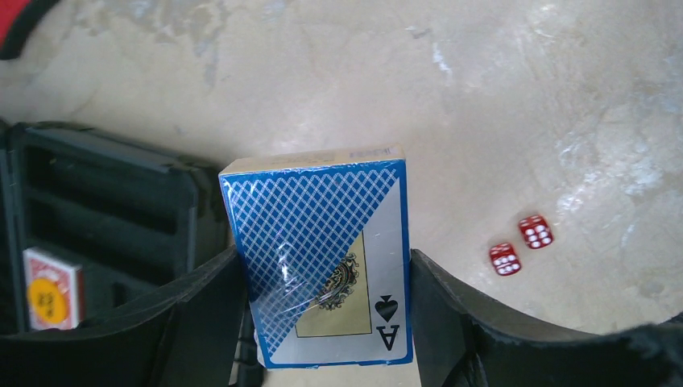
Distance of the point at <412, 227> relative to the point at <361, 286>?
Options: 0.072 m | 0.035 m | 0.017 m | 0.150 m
0.150 m
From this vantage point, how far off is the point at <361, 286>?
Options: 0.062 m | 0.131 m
0.131 m
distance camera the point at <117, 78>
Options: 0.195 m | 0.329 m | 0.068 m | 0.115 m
0.329 m
